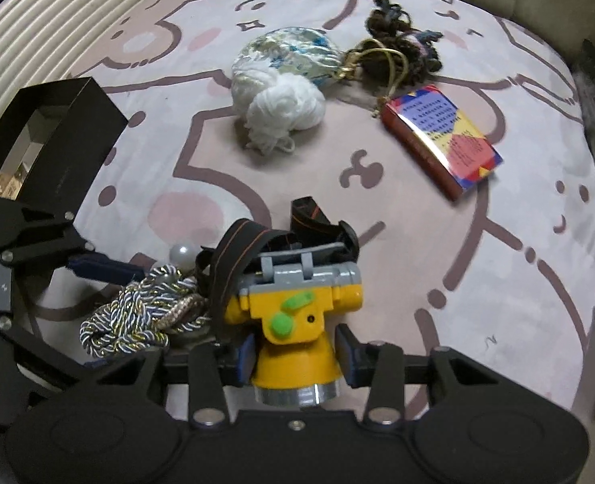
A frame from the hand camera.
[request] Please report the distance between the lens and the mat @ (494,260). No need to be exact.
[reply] 19 cm.
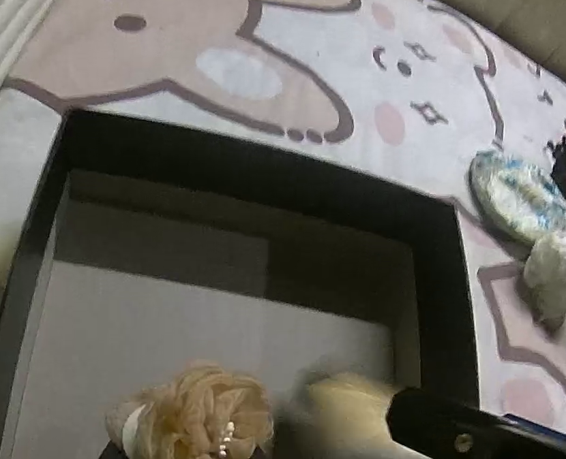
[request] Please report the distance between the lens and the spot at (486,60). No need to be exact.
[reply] 54 cm.
